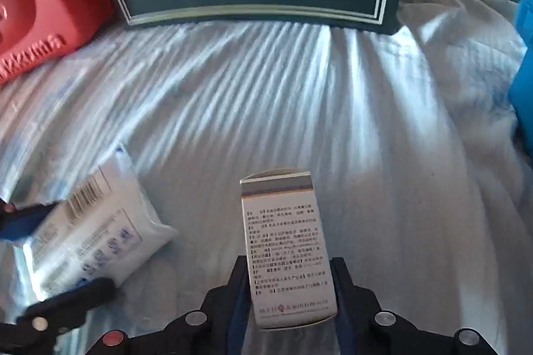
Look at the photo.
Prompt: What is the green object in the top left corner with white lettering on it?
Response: It's red, not green; it looks like a plastic item with white lettering.

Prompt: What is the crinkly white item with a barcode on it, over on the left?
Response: A soft plastic packet

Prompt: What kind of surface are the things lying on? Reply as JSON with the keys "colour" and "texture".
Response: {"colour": "pale bluish white", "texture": "wrinkled"}

Prompt: What's the z-distance of the small white medicine box near (x=285, y=240) from the camera? Use inches. Answer in JSON.
Response: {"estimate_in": 4.0}

Prompt: Quick check: width of the small white medicine box near (x=285, y=240)? Use inches. Answer in JSON.
Response: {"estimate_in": 1.1}

